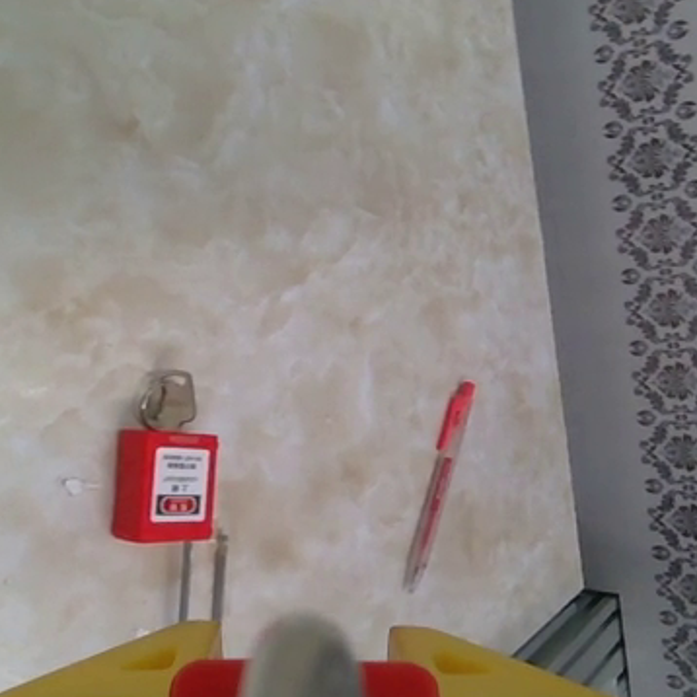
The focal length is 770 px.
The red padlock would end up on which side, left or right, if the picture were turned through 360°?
Left.
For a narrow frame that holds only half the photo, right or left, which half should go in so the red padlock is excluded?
Right.
